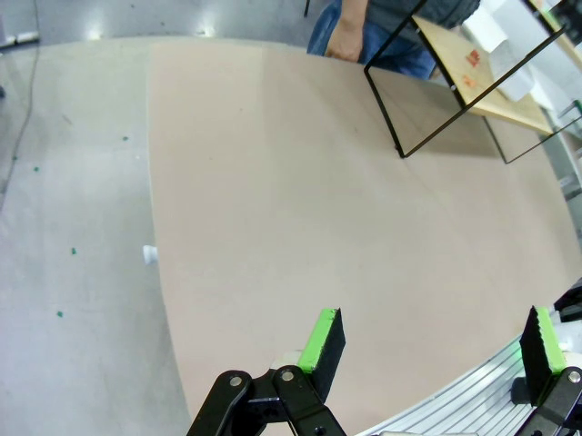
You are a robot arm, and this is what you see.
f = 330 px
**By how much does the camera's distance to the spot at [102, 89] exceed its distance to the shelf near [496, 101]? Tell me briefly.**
by 0.630 m

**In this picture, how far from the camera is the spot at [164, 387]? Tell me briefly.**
About 0.919 m.

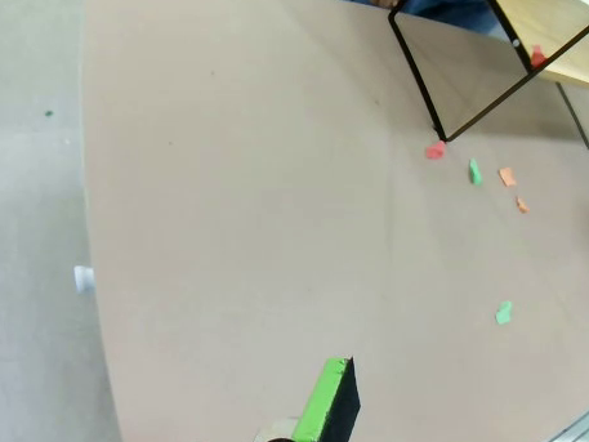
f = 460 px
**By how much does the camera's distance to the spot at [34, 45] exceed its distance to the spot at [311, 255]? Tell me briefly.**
by 0.741 m

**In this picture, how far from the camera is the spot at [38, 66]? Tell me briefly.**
About 1.186 m.

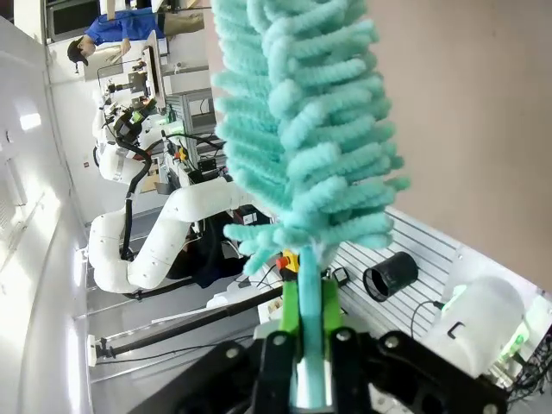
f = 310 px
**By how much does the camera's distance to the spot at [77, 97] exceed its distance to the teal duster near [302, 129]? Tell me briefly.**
by 4.440 m

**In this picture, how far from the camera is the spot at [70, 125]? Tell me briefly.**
About 4.656 m.

